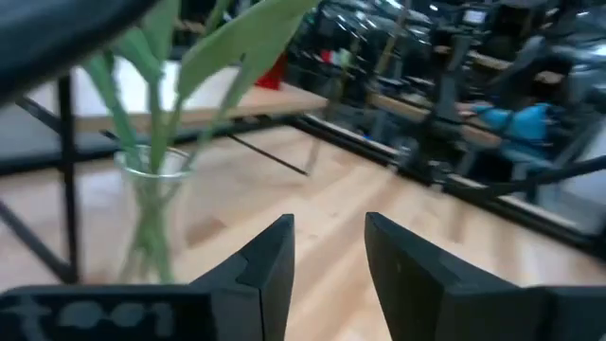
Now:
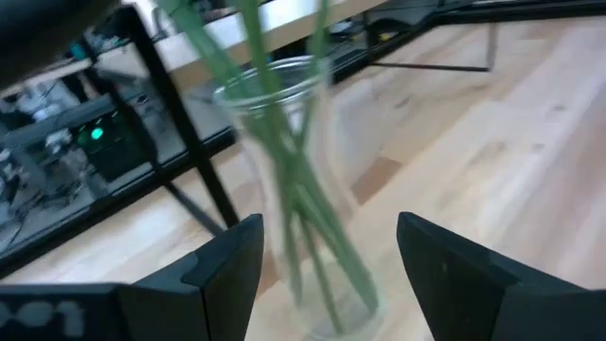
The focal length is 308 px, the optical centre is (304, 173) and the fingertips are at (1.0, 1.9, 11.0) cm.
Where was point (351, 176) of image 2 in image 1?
[186, 225]
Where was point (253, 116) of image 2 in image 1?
[142, 183]
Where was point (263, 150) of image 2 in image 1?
[139, 202]
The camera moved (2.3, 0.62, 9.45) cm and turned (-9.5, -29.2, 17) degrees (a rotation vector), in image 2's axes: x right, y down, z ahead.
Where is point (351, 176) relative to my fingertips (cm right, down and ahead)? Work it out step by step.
Match in image 1: (186, 225)
Lens distortion: small
Without the rotation = (186, 225) rotated by (9.5, 29.2, -17) degrees = (359, 179)
Disparity in x = 359 − 351 = 8 px, too small to triangulate
Estimated depth ≈ 29.3 cm
Right of the camera = (x − centre x) × depth ÷ focal length = (351 − 304) × 29.3 ÷ 308 = 4.5 cm
Down from the camera = (y − centre y) × depth ÷ focal length = (176 − 173) × 29.3 ÷ 308 = 0.3 cm
Offset = (right, down, depth) − fingertips = (4.5, 0.3, 29.3) − (1.0, 1.9, 11.0) = (3.5, -1.6, 18.3) cm
Between the fingers? no
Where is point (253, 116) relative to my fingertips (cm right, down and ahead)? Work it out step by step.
Match in image 1: (142, 183)
Lens distortion: small
Without the rotation = (142, 183) rotated by (9.5, 29.2, -17) degrees = (312, 153)
Disparity in x = 312 − 253 = 59 px
Pixels from centre = 312 − 304 = 8 px
Depth = (focal length × move right − pixels from centre × move ahead) ÷ disparity = (308 × 2.3 − 8 × 9.45) ÷ 59 = (708.4 − 75.6) ÷ 59 = 632.8 ÷ 59 = 10.7 cm
Right of the camera = (x − centre x) × depth ÷ focal length = (253 − 304) × 10.7 ÷ 308 = -1.8 cm
Down from the camera = (y − centre y) × depth ÷ focal length = (116 − 173) × 10.7 ÷ 308 = -2.0 cm
Offset = (right, down, depth) − fingertips = (-1.8, -2.0, 10.7) − (1.0, 1.9, 11.0) = (-2.8, -3.9, -0.3) cm
Between the fingers? no
